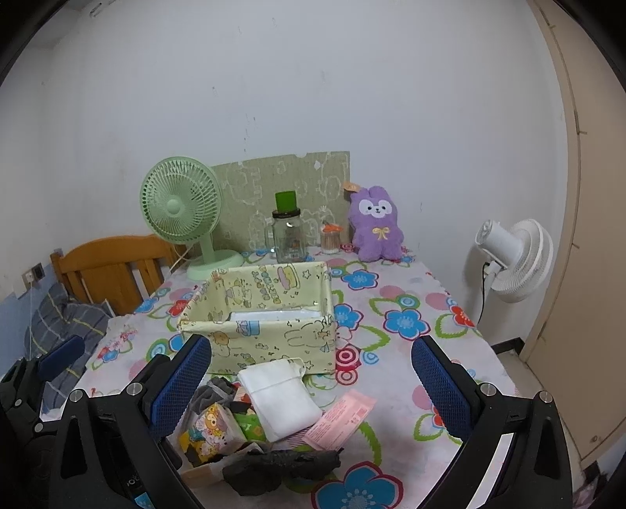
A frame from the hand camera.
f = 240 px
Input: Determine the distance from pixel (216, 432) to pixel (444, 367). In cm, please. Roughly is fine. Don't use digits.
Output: Twenty-one centimetres.
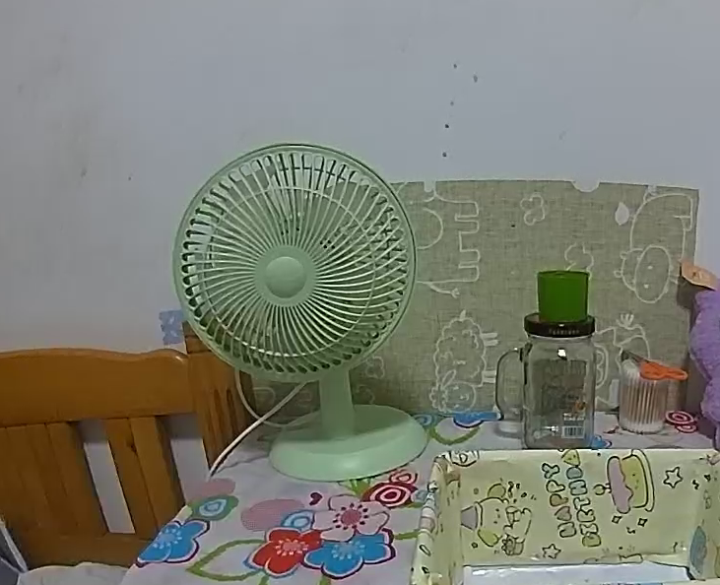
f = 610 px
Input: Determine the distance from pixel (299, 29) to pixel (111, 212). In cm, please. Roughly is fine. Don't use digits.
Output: Thirty-four centimetres.
